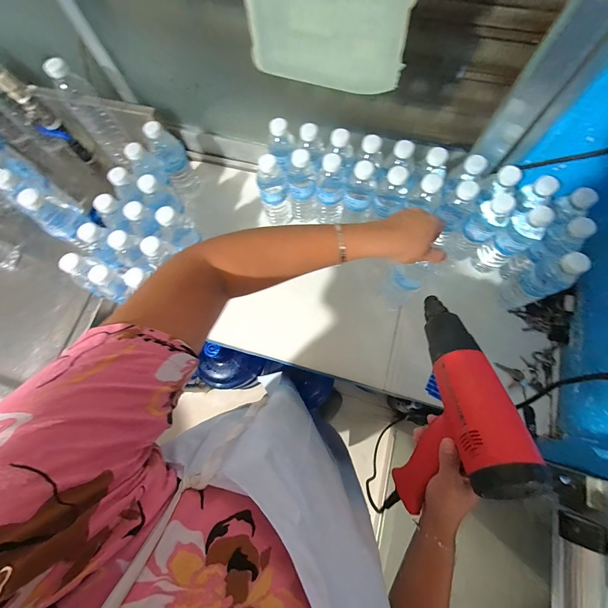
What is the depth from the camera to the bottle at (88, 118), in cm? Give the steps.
Edge pixels: (44, 61), (128, 164)
Physical size parallel to the image plane ≈ 26.8 cm
Size in pixels = √((128 - 44)² + (164 - 61)²) = 133 px
Focal length ≈ 280 px
Distance = focal length × physical size / size in pixels = 280 × 26.8 / 133 = 56.4 cm
